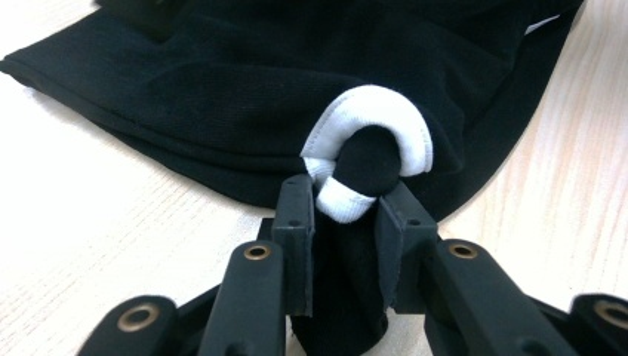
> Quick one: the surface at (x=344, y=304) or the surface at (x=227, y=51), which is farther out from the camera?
The surface at (x=227, y=51)
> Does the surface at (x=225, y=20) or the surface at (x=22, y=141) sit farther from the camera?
The surface at (x=225, y=20)
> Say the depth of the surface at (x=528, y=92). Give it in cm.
17.6 cm
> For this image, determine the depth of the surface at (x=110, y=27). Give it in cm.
16.2 cm
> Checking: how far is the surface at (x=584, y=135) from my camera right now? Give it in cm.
15.9 cm
